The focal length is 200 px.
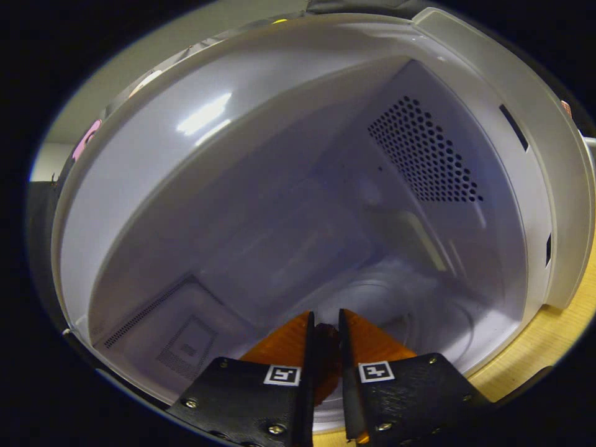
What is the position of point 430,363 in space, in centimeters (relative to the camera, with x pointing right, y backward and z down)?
(5.0, -4.9, 6.5)

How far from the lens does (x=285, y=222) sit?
0.243m

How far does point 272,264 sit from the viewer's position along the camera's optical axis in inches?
9.76

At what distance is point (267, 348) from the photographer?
0.086 metres

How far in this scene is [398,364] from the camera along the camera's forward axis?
2.16 inches

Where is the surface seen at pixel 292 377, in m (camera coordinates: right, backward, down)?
(-0.005, -0.056, 0.066)

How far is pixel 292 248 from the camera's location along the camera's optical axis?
24.7 centimetres

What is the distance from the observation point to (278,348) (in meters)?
0.086

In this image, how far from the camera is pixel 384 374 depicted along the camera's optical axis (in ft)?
0.168

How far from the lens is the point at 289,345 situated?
8.9 cm

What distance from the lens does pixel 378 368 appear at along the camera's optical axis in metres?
0.056
